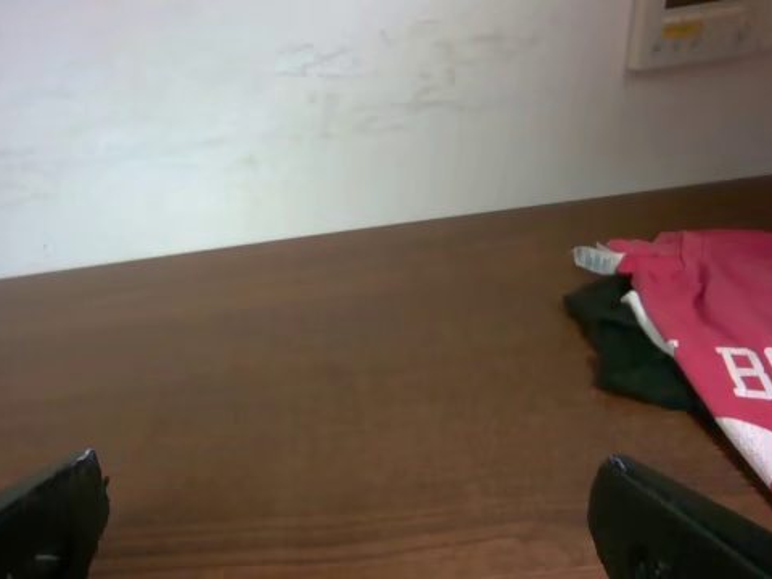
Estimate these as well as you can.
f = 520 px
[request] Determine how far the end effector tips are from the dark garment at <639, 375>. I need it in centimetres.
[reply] Looks like 30.9 cm.
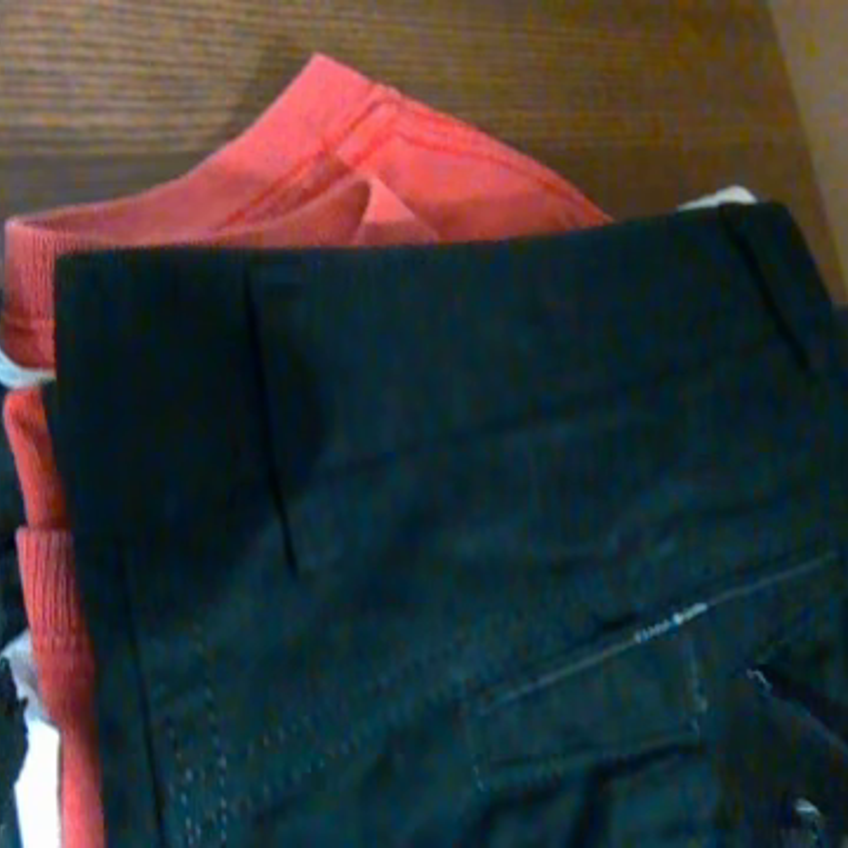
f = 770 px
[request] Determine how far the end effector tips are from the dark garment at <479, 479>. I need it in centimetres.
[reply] Looks like 7.4 cm.
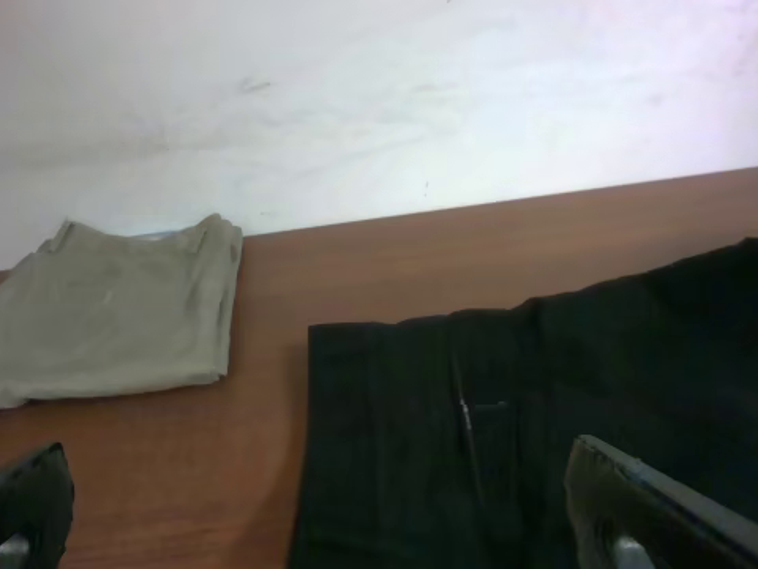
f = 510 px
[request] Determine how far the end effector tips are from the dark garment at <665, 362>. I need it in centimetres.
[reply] Looks like 34.4 cm.
